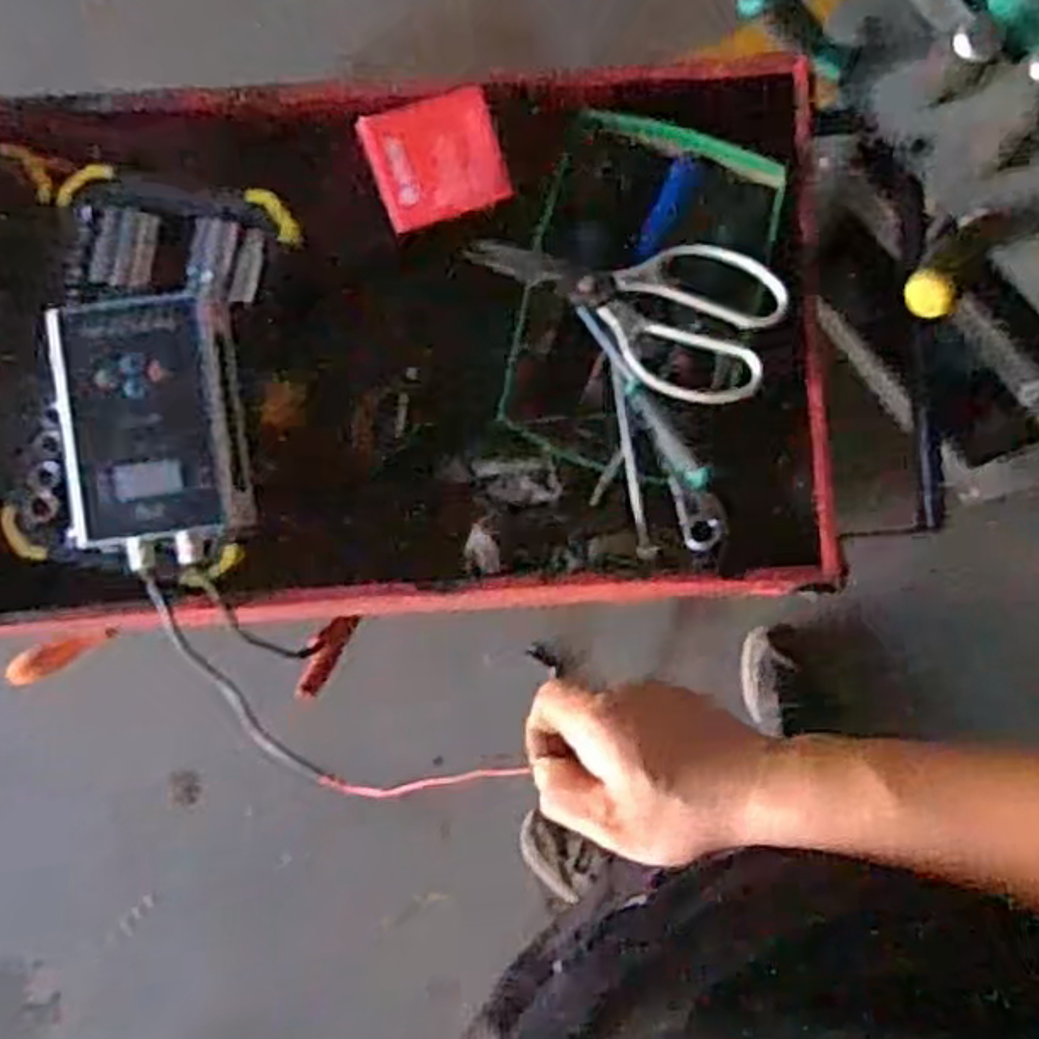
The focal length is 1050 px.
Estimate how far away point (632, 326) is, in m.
0.667
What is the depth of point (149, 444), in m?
0.620
